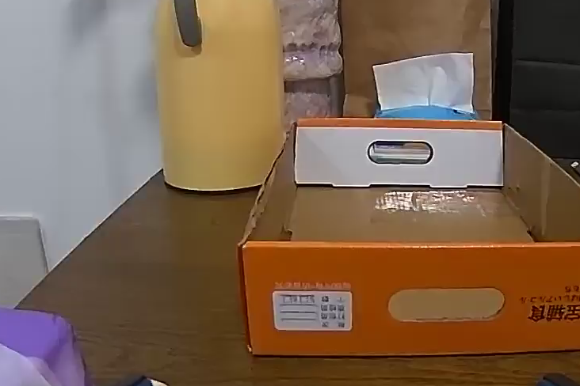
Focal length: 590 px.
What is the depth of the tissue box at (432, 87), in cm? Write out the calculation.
True size ≈ 12.8 cm
Endpoints: (376, 90), (474, 85)
Apparent size = √((474 - 376)² + (90 - 85)²) = 98 px
Distance = focal length · true size / apparent size = 590 · 12.8 / 98 = 77.1 cm
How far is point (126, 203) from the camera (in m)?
0.591
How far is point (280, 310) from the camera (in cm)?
32.4
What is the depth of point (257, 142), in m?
0.614
